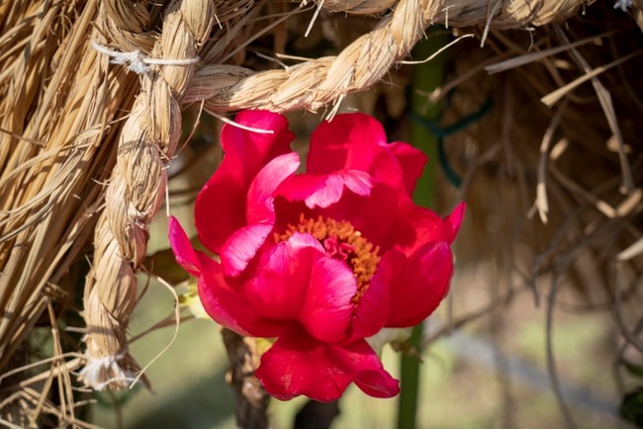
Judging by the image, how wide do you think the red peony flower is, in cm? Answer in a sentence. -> That'd be about 13.1 cm.
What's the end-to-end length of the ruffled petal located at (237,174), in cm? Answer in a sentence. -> I'd say 6.8 cm.
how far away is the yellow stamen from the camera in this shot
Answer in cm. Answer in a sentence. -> That's 54.6 cm.
